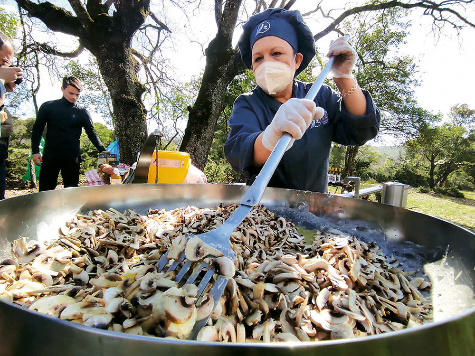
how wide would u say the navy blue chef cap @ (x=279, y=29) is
28.7 centimetres
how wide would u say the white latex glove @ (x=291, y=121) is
11.2 centimetres
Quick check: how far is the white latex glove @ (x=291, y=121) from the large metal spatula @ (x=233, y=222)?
It's about 36.8 centimetres.
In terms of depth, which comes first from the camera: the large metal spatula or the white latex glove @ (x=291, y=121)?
The large metal spatula, it seems.
